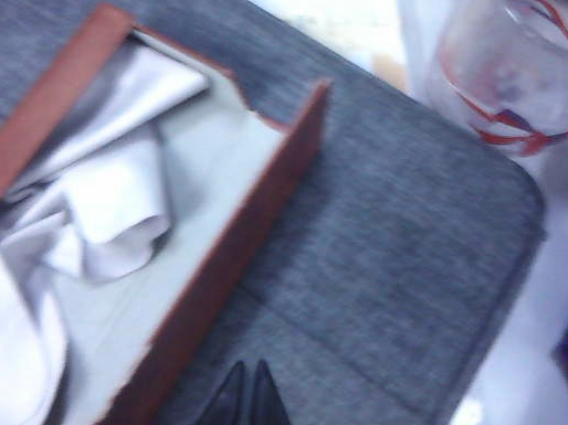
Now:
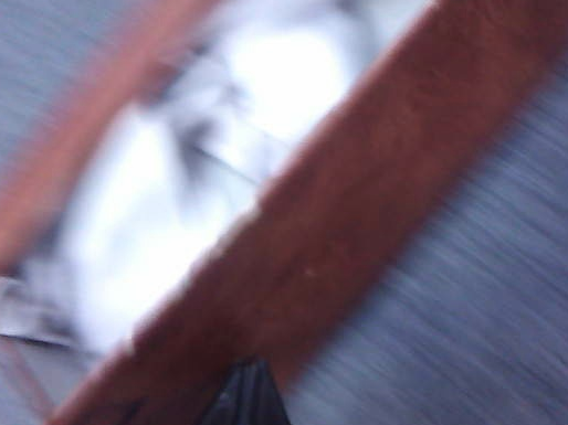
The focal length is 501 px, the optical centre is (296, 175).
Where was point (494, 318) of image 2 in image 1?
[264, 359]
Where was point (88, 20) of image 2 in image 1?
out of view
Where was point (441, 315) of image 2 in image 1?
[228, 362]
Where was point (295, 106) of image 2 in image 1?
[106, 216]
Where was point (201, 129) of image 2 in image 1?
[31, 239]
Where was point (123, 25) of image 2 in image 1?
out of view
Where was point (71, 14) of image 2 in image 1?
out of view
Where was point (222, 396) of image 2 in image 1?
on the gripper
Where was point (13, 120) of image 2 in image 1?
out of view
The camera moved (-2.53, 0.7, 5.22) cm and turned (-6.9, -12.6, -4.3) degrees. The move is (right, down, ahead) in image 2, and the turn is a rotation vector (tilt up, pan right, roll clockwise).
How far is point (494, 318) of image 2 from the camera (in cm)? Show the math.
Same point in image 1: (264, 359)
Lens distortion: small
With the camera's turn undone = (264, 359) rotated by (6.9, 12.6, 4.3) degrees = (363, 295)
Disparity in x = 363 - 494 = -131 px
Pixels from centre = 363 - 296 = 67 px
Depth = (focal length * move right - pixels from centre * move ahead) / disparity = (501 * (-2.53) - 67 * 5.22) / (-131) = (-1267.53 - 349.74) / (-131) = -1617.27 / (-131) = 12.3 cm
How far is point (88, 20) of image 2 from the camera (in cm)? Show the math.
Same point in image 1: out of view, so can't triangulate
Estimated depth ≈ 17.2 cm
